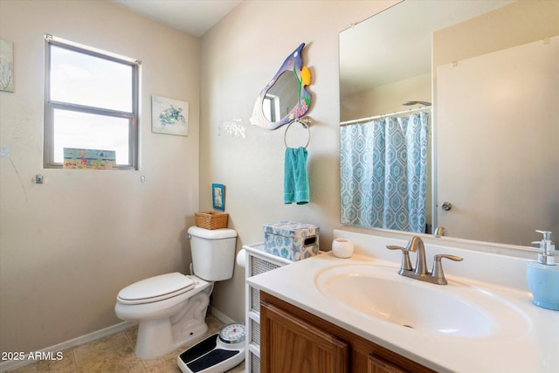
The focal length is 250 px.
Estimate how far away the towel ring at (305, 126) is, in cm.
139.6
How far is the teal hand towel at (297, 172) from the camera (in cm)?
132.8
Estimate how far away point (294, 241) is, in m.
1.204
